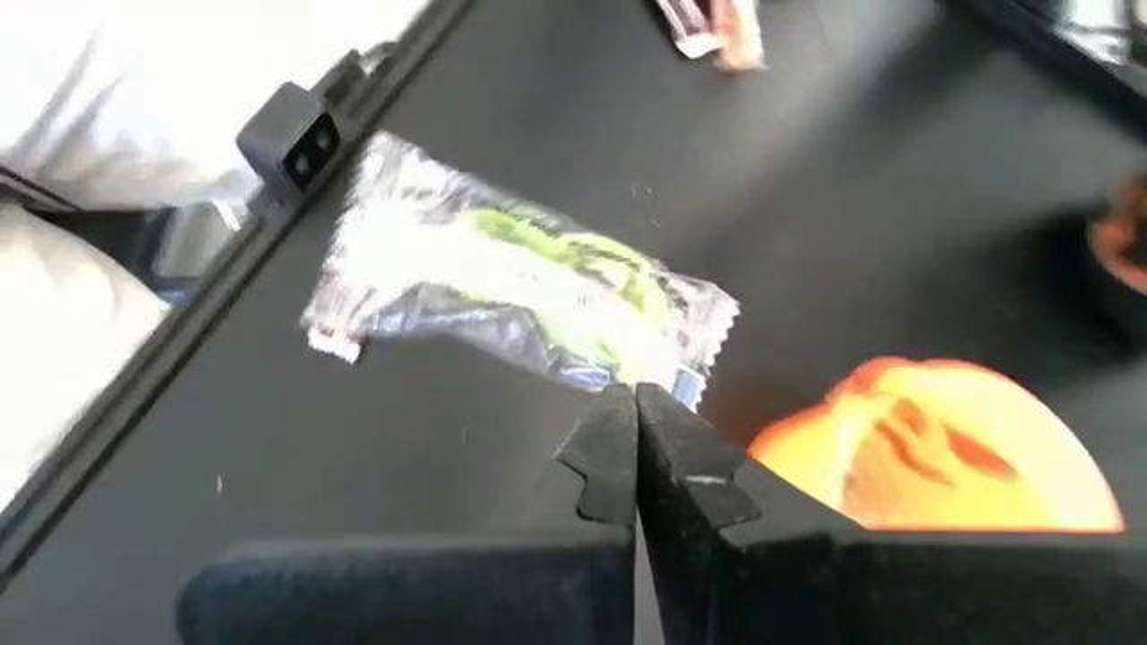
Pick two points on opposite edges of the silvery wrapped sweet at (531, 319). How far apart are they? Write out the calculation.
Real span ≈ 23.7 cm
Endpoints: (334, 233), (700, 393)
Span in pixels = √((700 - 334)² + (393 - 233)²) = 399 px
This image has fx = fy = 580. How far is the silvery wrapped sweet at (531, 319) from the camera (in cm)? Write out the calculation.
Depth = focal length × real span / span in pixels = 580 × 23.7 / 399 = 34.5 cm
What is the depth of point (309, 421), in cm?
31.3
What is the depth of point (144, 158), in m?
0.493
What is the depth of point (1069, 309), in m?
0.424
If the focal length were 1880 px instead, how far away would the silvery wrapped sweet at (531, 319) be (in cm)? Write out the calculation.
Depth = focal length × real span / span in pixels = 1880 × 23.7 / 399 = 111.7 cm
